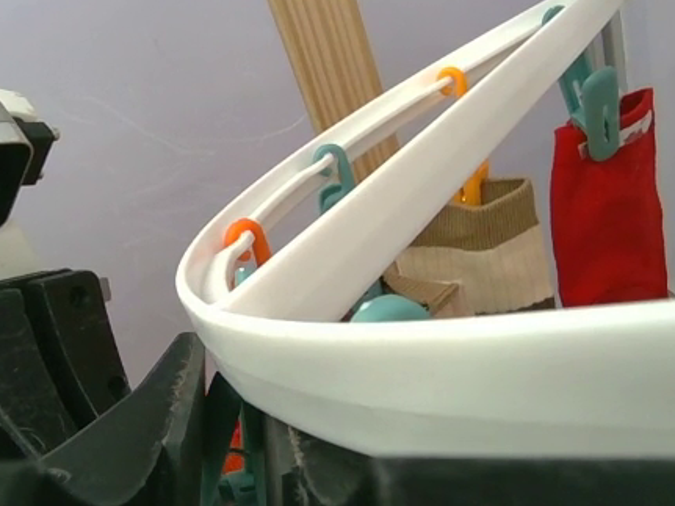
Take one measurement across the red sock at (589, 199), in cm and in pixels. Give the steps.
Physical span ≈ 3.5 cm
Edges: (550, 202), (656, 194)
Apparent span = √((656 − 550)² + (202 − 194)²) = 106 px
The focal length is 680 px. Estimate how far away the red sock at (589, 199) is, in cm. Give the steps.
Distance = focal length × physical span / apparent span = 680 × 3.5 / 106 = 22.5 cm
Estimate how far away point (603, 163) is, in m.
0.228
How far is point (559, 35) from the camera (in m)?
0.220
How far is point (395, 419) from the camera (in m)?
0.082
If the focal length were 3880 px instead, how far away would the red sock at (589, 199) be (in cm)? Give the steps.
Distance = focal length × physical span / apparent span = 3880 × 3.5 / 106 = 128.1 cm
